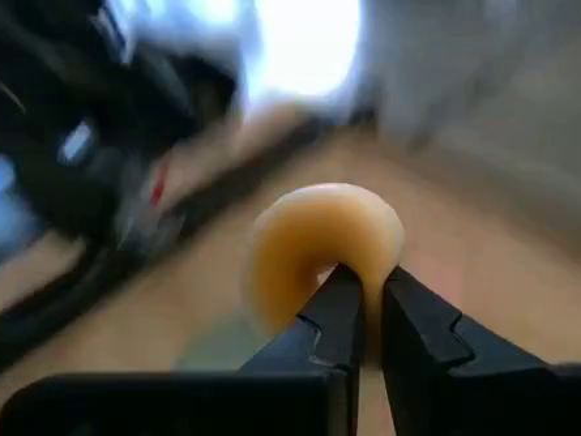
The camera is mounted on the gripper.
- Is the spot at x=41, y=362 farther from the camera than the small pale yellow donut at x=325, y=246, or is it the other way around?
- The spot at x=41, y=362.
- From the viewpoint of this shot, is the spot at x=475, y=285 under 84cm away?
- Yes.
- I wonder if the spot at x=379, y=276 is further away from the camera than the spot at x=184, y=234.
- No.
- Estimate how far from the lens the spot at x=163, y=268 is. Use cm.
- 53.2cm.
- Give me the depth of the spot at x=344, y=148. Use cm.
- 57.6cm.
- How far off is the spot at x=16, y=334 from whoever took this picture, in cm?
- 50.5cm.
